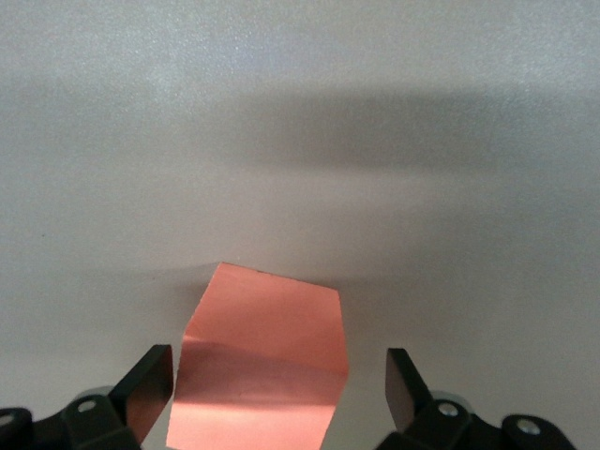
claw tip to the orange-red block distance ... 1.4 inches
